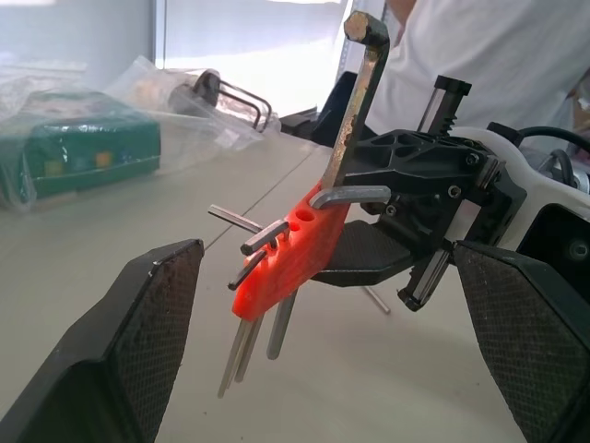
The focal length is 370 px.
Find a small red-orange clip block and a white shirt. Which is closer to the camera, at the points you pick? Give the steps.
Small red-orange clip block: at (301, 254), depth ≈ 10.3 cm
White shirt: at (521, 51), depth ≈ 64.4 cm
Depths: 10.3 < 64.4
Closer: small red-orange clip block
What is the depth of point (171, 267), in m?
0.08
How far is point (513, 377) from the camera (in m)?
0.07
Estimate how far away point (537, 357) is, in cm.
6.8
